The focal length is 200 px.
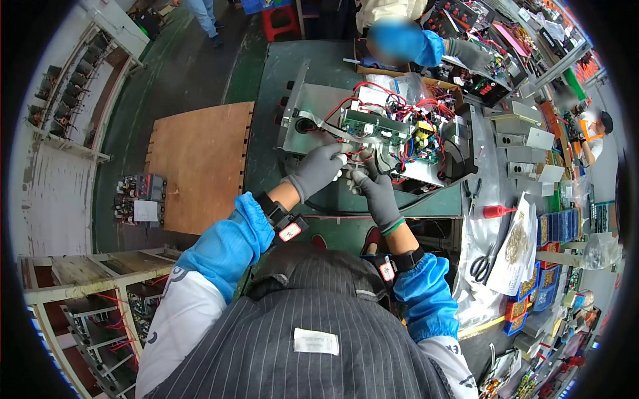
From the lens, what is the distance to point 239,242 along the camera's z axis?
29.4 centimetres

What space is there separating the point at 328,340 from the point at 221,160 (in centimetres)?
129.8

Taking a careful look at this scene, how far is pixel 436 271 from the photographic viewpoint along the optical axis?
32.5cm

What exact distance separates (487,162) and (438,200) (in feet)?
1.006

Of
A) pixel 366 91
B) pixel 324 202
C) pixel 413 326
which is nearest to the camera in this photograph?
pixel 413 326

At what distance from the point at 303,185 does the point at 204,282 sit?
221 mm

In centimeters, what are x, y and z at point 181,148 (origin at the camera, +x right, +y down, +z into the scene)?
(-104.7, -37.7, 125.2)

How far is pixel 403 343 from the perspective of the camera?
20.4 centimetres

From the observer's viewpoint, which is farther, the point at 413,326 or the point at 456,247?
the point at 456,247

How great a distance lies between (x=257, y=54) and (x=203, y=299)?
6.542 feet

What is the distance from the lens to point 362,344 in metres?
0.193

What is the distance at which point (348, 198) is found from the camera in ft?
2.064

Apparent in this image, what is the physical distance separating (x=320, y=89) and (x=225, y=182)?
0.984 meters

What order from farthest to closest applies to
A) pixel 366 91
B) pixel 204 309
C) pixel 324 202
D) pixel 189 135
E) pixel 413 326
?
pixel 189 135 → pixel 324 202 → pixel 366 91 → pixel 413 326 → pixel 204 309

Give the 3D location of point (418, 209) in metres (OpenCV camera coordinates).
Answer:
(0.314, 0.033, 0.598)

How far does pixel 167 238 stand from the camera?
125.6 cm

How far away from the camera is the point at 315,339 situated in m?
0.192

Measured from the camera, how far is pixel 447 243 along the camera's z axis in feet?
2.234

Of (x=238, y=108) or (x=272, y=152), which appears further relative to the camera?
(x=238, y=108)

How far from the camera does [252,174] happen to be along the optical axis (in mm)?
632

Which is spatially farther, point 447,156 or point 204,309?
point 447,156

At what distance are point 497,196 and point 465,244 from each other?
0.846ft

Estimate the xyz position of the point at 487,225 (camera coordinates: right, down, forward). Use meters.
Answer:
(0.577, 0.092, 0.522)
